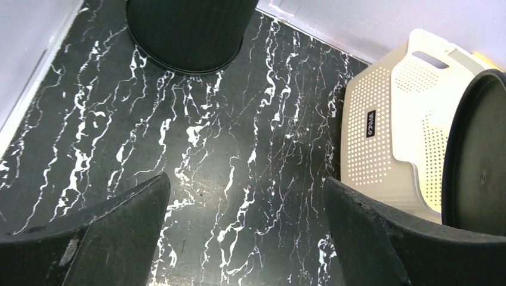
How far off is the ribbed container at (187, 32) from the hand's fingertips?
A. 22.1 cm B. 34.5 cm
B. 34.5 cm
